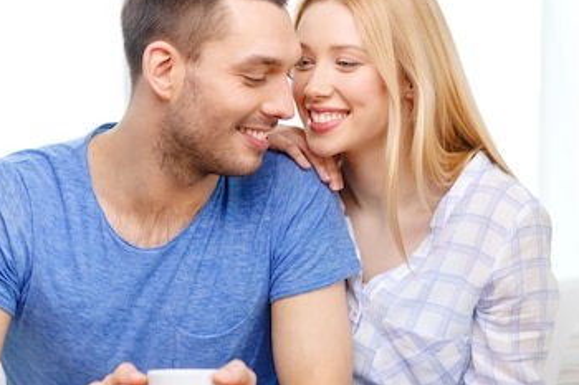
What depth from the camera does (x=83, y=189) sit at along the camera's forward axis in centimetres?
187

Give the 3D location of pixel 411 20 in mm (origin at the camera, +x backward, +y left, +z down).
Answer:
(-1940, -183, -259)

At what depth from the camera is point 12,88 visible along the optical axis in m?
2.89

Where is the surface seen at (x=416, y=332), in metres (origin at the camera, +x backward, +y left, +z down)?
(-1.86, -0.18, 0.20)

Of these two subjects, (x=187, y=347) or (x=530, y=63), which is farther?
(x=530, y=63)

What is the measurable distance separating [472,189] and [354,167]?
21 cm

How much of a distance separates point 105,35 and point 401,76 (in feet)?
3.92

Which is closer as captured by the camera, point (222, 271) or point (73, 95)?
point (222, 271)

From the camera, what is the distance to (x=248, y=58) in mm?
1801

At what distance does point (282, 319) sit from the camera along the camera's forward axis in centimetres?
180

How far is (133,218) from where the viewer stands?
1872 mm

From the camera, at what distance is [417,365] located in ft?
6.11

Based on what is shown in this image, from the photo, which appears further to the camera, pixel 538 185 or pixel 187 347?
pixel 538 185

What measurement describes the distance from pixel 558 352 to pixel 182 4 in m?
0.99

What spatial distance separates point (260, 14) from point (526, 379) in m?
0.64

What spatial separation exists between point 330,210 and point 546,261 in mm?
324

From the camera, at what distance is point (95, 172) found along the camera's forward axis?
190 centimetres

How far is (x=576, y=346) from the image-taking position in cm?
228

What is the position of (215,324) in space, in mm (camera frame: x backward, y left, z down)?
(-1810, 104, 186)

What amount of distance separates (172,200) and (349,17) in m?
0.38

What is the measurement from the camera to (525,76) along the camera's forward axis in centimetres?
322
